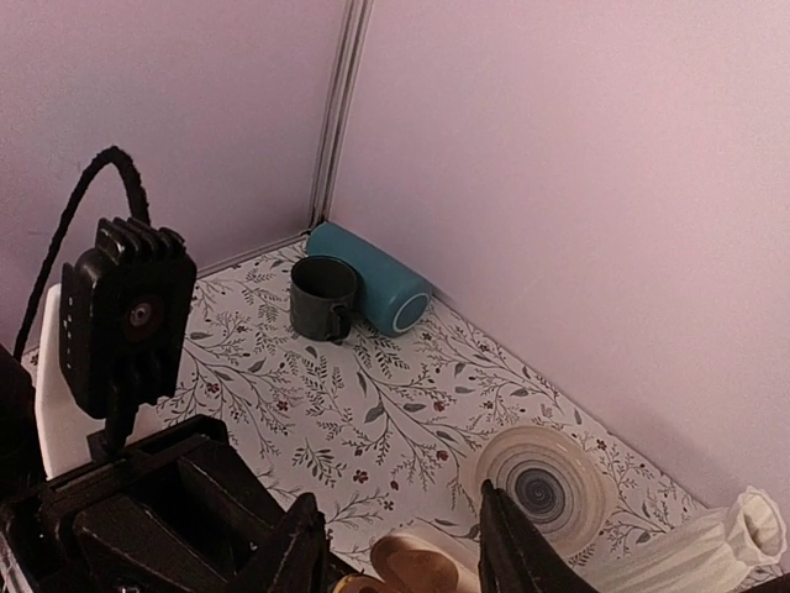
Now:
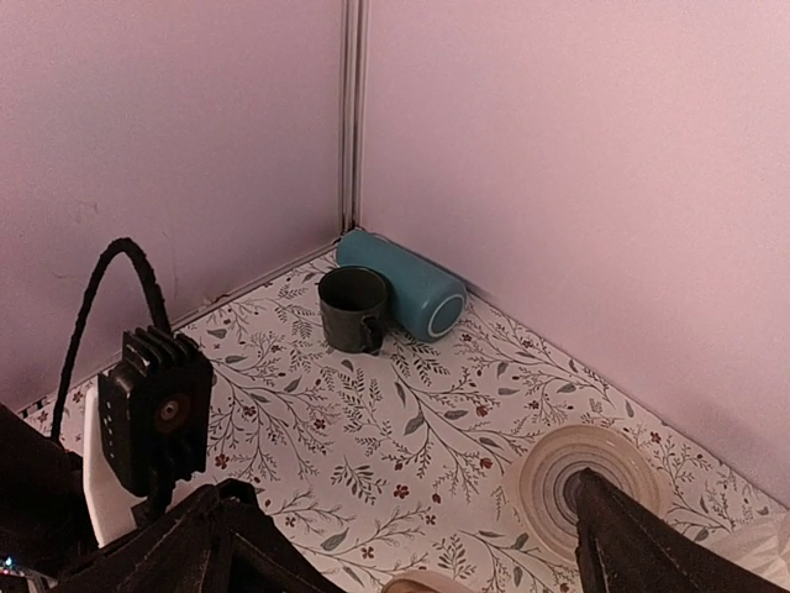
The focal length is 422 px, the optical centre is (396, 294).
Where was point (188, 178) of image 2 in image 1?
[173, 150]
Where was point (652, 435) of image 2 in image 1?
[598, 442]
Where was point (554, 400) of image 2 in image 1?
[508, 402]
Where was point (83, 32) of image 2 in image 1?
out of view
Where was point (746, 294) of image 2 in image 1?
[696, 316]
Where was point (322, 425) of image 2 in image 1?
[285, 407]
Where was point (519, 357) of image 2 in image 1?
[475, 359]
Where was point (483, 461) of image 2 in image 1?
[439, 453]
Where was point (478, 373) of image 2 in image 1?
[436, 371]
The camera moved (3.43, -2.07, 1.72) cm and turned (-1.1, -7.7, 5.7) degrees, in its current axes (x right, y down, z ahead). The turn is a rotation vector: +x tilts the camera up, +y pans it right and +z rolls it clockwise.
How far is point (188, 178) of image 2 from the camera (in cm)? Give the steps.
In image 1: (173, 150)
Lens distortion: too large to triangulate
Depth by eye ~ 54.5 cm
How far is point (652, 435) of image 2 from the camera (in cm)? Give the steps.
In image 1: (598, 442)
Lens distortion: too large to triangulate
Depth by eye ~ 48.4 cm
